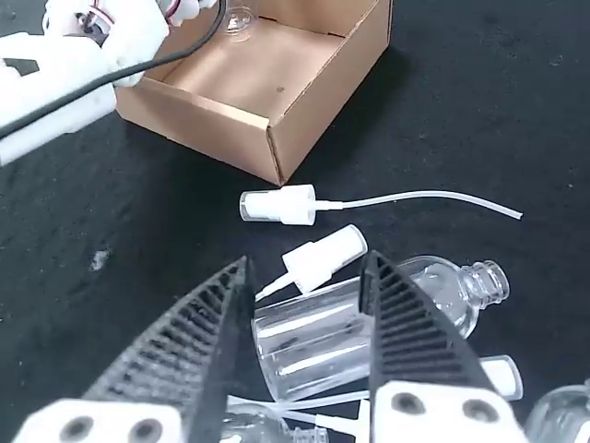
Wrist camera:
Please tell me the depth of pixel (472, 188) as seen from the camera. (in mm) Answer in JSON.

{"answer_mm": 239}

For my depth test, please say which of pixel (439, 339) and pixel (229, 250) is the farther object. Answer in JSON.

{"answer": "pixel (229, 250)"}

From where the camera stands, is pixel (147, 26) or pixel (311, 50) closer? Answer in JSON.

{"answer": "pixel (147, 26)"}

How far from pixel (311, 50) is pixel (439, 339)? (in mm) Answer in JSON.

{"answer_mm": 284}

